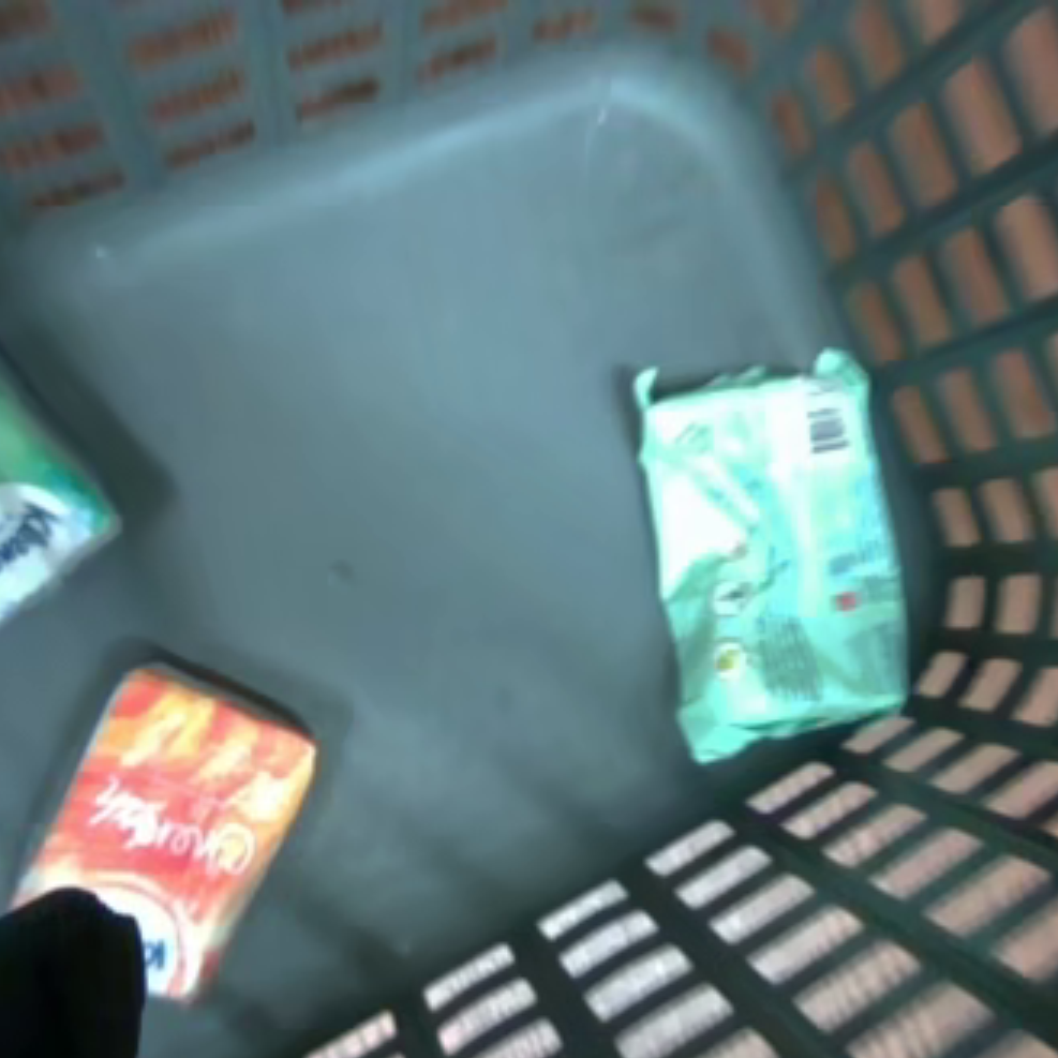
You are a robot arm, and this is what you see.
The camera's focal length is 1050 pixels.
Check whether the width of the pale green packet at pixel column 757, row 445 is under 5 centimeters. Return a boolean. False
